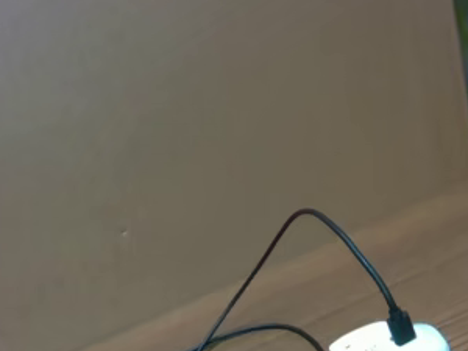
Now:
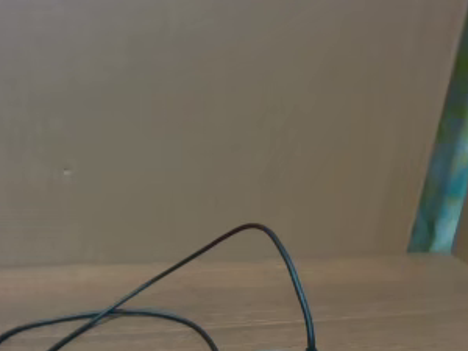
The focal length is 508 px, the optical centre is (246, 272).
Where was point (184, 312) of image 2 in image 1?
[276, 318]
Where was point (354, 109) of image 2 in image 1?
[364, 58]
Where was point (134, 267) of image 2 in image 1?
[217, 293]
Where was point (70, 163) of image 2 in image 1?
[125, 223]
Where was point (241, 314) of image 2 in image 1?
[328, 299]
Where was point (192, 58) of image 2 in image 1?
[191, 83]
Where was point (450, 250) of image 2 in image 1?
out of view
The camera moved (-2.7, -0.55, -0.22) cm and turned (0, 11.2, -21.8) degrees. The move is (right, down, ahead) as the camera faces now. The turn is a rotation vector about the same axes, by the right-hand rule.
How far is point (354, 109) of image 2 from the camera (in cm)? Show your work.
Same point in image 1: (364, 58)
Lens distortion: small
With the camera's turn undone = (364, 58) rotated by (0, -11.2, 21.8) degrees = (333, 105)
Disparity in x = 333 - 354 = -21 px
Pixels from centre = 333 - 246 = 87 px
Depth = (focal length * move right - pixels from centre * move ahead) / disparity = (508 * (-2.7) - 87 * (-0.22)) / (-21) = (-1371.6 - (-19.14)) / (-21) = -1352.46 / (-21) = 64.4 cm
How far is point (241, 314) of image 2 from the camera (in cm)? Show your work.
Same point in image 1: (328, 299)
Lens distortion: small
With the camera's turn undone = (328, 299) rotated by (0, -11.2, 21.8) degrees = (215, 308)
Disparity in x = 215 - 241 = -26 px
Pixels from centre = 215 - 246 = -31 px
Depth = (focal length * move right - pixels from centre * move ahead) / disparity = (508 * (-2.7) - (-31) * (-0.22)) / (-26) = (-1371.6 - 6.82) / (-26) = -1378.42 / (-26) = 53.0 cm
